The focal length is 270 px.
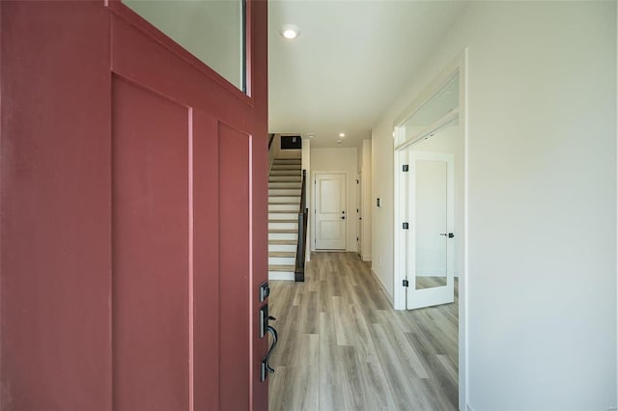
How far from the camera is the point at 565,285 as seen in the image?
106 cm

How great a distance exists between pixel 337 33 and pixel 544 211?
5.87 feet

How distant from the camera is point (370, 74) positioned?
107 inches

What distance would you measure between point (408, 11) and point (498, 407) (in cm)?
242

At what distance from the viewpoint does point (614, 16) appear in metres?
0.90

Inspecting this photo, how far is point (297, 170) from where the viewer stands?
753 cm

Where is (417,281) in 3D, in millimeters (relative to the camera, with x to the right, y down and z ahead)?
(1432, 999, 3500)

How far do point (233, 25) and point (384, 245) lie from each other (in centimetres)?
364

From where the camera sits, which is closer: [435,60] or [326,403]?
[326,403]

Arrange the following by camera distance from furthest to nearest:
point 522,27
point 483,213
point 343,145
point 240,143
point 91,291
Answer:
point 343,145 → point 483,213 → point 522,27 → point 240,143 → point 91,291

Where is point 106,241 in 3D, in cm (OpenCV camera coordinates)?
(-32, 6, 42)

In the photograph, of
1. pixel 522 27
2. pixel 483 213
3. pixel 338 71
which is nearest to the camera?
pixel 522 27

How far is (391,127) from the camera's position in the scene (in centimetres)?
364

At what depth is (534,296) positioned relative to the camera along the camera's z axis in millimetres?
1195

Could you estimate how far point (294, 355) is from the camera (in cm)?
238

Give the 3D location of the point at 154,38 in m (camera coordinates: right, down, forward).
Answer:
(-0.30, -0.33, 0.52)

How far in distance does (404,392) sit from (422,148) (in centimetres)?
302

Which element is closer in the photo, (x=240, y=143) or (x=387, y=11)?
(x=240, y=143)

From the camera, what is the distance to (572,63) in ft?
3.32

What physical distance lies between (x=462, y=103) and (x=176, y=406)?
2.07 m

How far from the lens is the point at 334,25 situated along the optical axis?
193 centimetres

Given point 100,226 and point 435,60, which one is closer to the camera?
point 100,226

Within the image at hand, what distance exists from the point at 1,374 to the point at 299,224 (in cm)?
445
